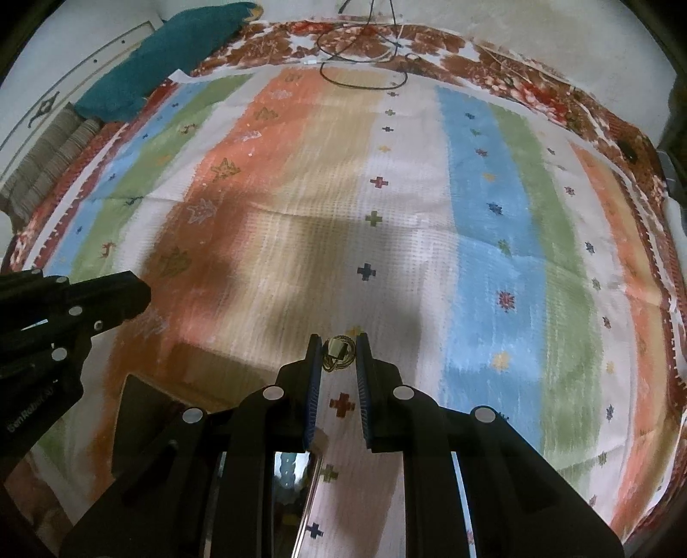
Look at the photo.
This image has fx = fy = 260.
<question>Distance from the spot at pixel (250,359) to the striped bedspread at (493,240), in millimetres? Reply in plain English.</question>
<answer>Just about 259 mm.</answer>
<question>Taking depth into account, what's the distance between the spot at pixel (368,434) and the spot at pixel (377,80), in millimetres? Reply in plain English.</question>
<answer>534 mm or so.</answer>
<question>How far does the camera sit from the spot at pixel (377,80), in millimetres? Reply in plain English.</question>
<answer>Roughly 390 mm.</answer>
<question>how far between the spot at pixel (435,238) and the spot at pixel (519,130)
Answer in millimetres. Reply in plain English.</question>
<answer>Just about 368 mm.</answer>
